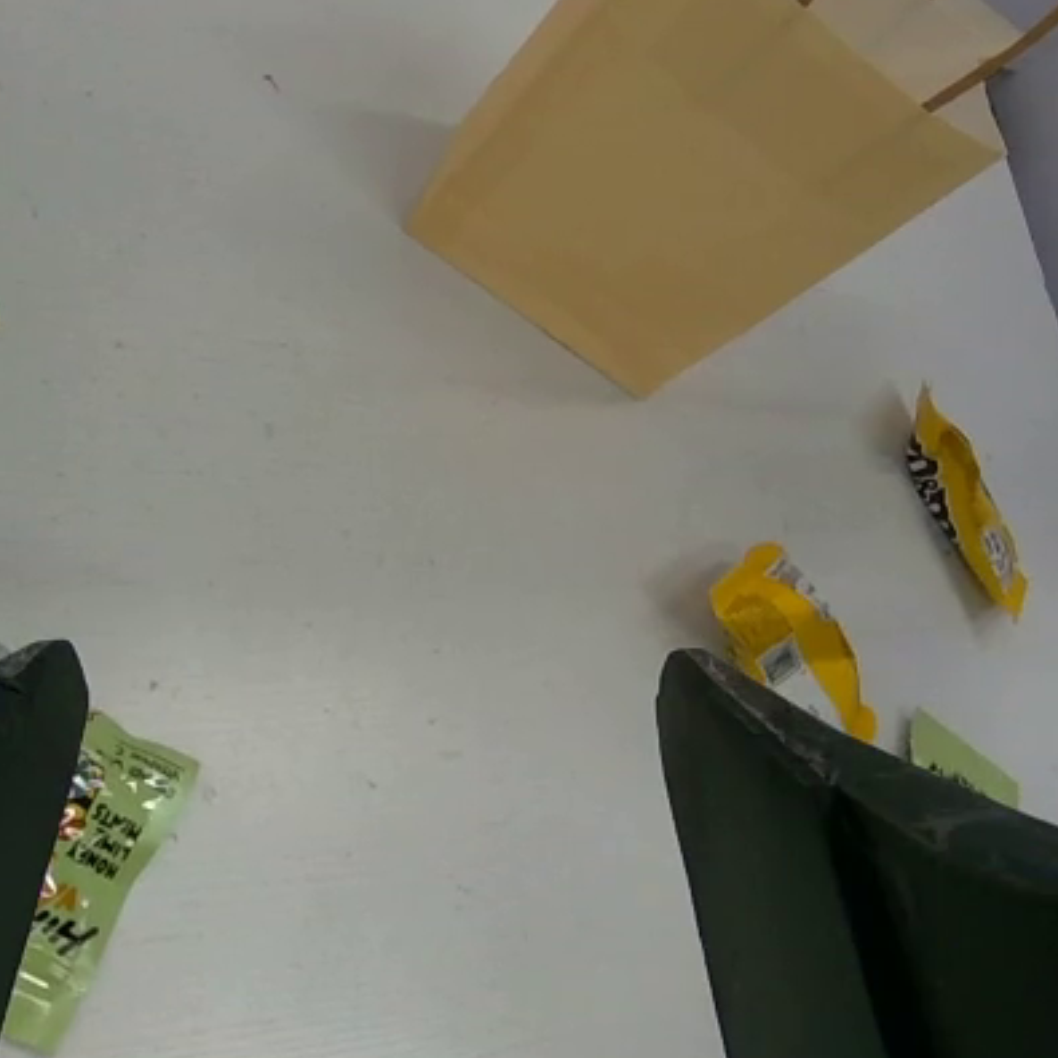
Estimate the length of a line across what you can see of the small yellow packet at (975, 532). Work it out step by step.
Actual size ≈ 12.8 cm
Edge pixels: (916, 412), (1016, 613)
Size in the image = √((1016 − 916)² + (613 − 412)²) = 225 px
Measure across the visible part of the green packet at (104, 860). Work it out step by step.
Actual size ≈ 10.5 cm
Edge pixels: (41, 1052), (144, 742)
Size in the image = √((144 − 41)² + (1052 − 742)²) = 327 px
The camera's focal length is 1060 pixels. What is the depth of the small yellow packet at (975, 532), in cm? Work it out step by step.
Depth = focal length × actual size ÷ size in the image = 1060 × 12.8 ÷ 225 = 60.3 cm
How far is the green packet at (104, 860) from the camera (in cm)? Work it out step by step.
Depth = focal length × actual size ÷ size in the image = 1060 × 10.5 ÷ 327 = 34.0 cm
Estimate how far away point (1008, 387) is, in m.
0.692
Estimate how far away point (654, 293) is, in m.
0.477
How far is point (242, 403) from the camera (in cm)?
44.2
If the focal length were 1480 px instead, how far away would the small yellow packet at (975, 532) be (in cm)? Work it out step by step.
Depth = focal length × actual size ÷ size in the image = 1480 × 12.8 ÷ 225 = 84.2 cm
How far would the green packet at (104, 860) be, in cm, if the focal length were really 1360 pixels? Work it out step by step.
Depth = focal length × actual size ÷ size in the image = 1360 × 10.5 ÷ 327 = 43.7 cm
